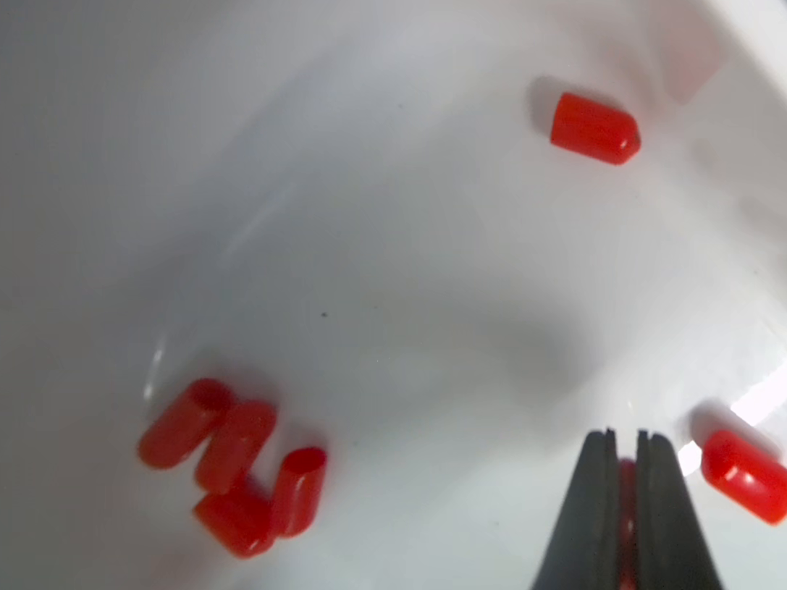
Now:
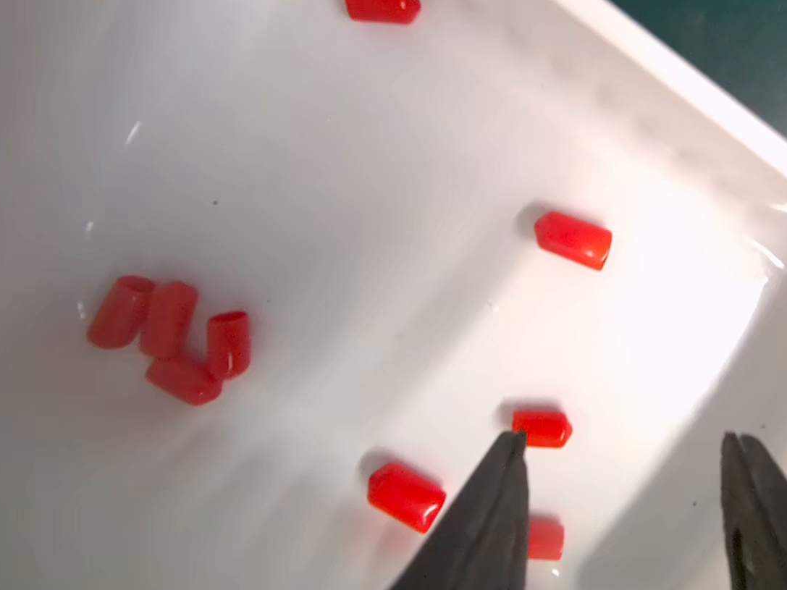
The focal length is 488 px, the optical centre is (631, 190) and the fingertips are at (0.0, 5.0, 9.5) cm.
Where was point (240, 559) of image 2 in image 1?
out of view
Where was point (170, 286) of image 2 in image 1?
[249, 404]
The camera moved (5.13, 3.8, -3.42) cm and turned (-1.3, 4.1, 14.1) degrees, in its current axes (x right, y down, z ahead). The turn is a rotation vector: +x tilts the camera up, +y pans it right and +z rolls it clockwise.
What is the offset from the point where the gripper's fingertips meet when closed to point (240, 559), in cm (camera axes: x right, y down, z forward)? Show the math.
Match in image 1: out of view, so can't triangulate
Depth by eye ≈ 13.6 cm
Right of the camera ≈ -10.9 cm
Down from the camera ≈ 9.7 cm
Offset = (right, down, depth) - fingertips = (-10.9, 9.7, 13.6) - (0.0, 5.0, 9.5) = (-10.9, 4.7, 4.1) cm
Would the fingertips close on that exact spot? no
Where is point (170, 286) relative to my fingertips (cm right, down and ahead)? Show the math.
Match in image 1: (249, 404)
Lens distortion: small
With the camera's turn undone = (249, 404) rotated by (1.3, -4.1, -14.1) degrees = (262, 497)
Disparity in y = 497 - 286 = 211 px
Pixels from centre = 497 - 190 = 307 px
Depth = (focal length * move down - pixels from centre * move ahead) / disparity = (488 * 3.8 - 307 * (-3.42)) / 211 = (1854.4 - (-1049.94)) / 211 = 2904.34 / 211 = 13.8 cm
Right of the camera ≈ -13.1 cm
Down from the camera ≈ 2.5 cm
Offset = (right, down, depth) - fingertips = (-13.1, 2.5, 13.8) - (0.0, 5.0, 9.5) = (-13.1, -2.5, 4.3) cm
Would the fingertips close on that exact spot? no
